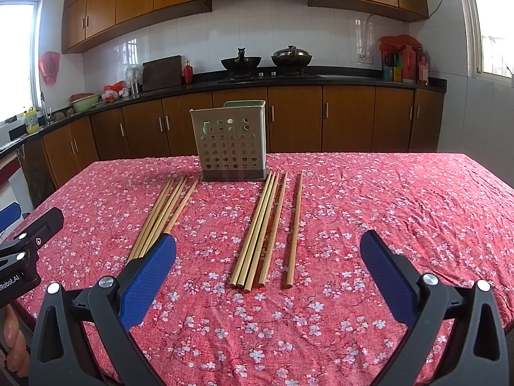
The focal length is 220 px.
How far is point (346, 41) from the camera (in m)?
1.704
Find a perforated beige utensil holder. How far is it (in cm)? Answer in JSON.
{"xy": [230, 135], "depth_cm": 37.6}
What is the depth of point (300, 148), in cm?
156.1
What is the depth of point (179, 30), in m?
1.621
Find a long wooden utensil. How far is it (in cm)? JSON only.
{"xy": [300, 191], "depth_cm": 36.4}
